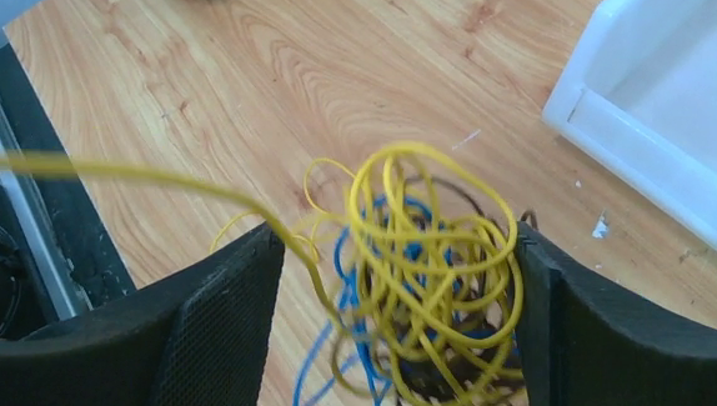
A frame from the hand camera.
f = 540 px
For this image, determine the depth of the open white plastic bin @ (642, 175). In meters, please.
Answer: 0.25 m
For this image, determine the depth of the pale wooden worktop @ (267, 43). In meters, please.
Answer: 0.40 m
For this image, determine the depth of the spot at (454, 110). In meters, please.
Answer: 0.33 m
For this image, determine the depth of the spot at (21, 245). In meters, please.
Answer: 0.39 m
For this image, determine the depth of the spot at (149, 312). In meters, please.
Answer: 0.09 m
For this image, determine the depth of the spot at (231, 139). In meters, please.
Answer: 0.38 m
